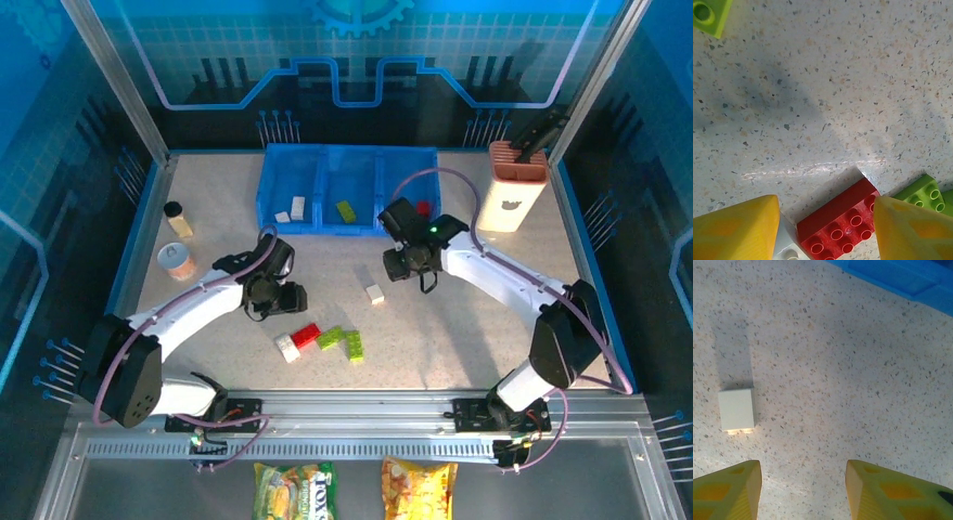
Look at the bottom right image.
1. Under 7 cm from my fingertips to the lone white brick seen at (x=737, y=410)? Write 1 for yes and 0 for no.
0
